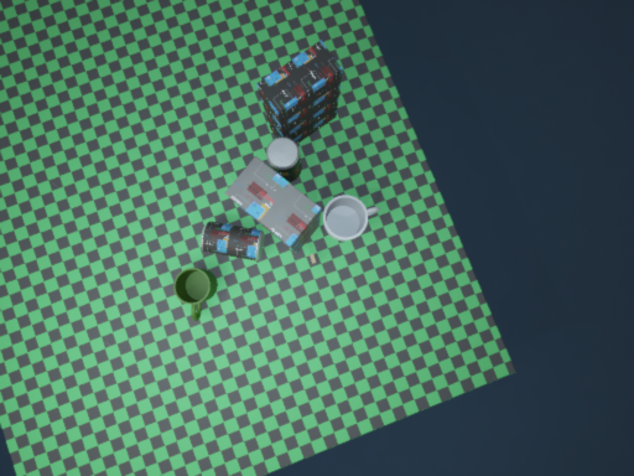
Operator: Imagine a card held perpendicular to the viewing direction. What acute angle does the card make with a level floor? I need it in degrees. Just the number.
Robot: 5
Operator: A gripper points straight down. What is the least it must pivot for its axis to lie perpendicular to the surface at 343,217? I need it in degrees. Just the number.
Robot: 0
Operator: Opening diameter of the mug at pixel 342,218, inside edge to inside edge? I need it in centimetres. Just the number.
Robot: 8.1
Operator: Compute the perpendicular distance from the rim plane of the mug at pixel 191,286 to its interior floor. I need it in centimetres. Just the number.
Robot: 6.2
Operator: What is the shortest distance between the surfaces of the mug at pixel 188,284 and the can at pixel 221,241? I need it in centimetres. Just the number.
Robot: 3.7
